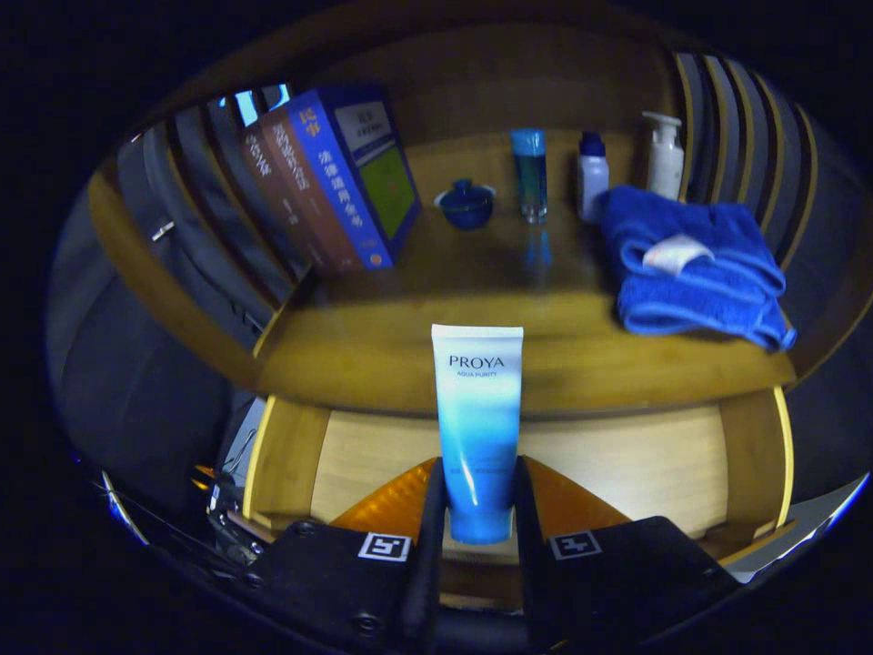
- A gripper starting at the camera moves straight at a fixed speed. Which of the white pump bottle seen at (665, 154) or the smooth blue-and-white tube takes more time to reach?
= the white pump bottle
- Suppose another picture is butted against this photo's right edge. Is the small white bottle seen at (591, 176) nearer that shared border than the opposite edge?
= yes
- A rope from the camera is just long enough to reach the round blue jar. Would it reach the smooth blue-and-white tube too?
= yes
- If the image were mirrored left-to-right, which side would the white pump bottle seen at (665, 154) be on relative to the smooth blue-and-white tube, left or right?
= left
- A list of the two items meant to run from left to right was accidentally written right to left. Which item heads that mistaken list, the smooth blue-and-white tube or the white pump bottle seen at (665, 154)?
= the white pump bottle
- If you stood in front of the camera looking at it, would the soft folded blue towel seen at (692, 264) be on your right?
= no
